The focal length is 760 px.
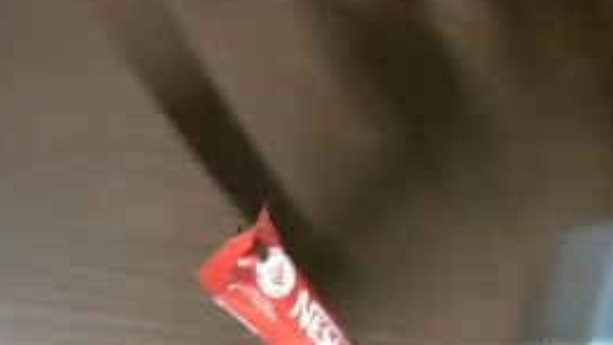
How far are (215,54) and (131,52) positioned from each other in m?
0.038

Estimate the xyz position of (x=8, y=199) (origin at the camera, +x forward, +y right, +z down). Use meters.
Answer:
(0.283, -0.117, 0.010)

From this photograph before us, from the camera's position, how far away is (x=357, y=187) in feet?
1.210

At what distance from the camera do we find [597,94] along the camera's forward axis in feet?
1.460

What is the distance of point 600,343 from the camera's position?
177 millimetres

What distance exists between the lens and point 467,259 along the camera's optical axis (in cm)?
40.7

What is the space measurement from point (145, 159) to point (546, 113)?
222 millimetres

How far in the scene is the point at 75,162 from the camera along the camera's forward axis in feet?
0.974

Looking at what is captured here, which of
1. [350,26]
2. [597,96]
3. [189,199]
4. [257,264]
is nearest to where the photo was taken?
[257,264]

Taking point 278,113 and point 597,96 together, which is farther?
point 597,96

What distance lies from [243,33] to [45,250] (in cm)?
12.5

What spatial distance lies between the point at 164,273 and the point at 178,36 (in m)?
0.101

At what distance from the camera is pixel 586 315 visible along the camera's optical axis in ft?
0.602

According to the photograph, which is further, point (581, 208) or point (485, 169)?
point (581, 208)

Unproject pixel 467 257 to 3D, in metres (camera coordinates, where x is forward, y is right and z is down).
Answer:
(0.407, 0.080, 0.044)

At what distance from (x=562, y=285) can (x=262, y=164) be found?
0.170 m

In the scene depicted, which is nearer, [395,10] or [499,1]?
[395,10]

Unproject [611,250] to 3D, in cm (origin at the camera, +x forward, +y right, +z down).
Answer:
(19.2, 7.0, 1.9)

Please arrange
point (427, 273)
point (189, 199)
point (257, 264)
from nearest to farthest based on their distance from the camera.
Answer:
point (257, 264)
point (189, 199)
point (427, 273)

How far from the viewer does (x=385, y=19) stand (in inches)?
14.56

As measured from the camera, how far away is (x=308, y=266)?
35.8 centimetres

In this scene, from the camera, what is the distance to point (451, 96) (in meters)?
0.393

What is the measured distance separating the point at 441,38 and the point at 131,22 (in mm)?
157
